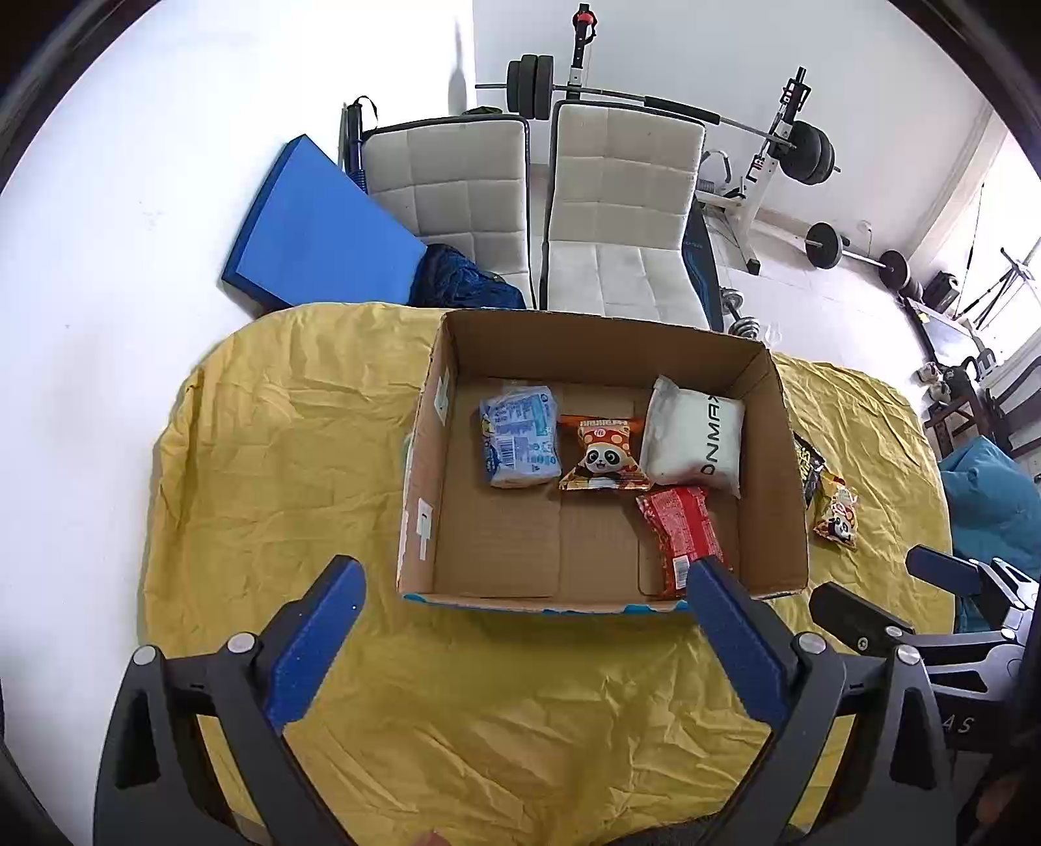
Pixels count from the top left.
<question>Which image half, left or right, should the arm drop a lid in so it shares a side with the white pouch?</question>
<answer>right</answer>
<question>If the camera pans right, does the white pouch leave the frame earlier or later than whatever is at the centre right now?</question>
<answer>later</answer>
